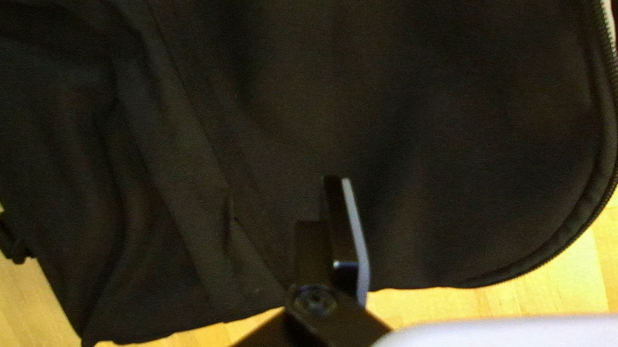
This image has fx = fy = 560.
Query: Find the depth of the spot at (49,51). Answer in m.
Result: The camera is 0.322 metres from the spot at (49,51).
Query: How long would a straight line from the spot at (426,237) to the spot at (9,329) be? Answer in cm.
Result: Looks like 39.7 centimetres.
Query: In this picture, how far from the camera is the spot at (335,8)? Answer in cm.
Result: The camera is 27.9 centimetres from the spot at (335,8).
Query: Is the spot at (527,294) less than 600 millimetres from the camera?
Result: Yes
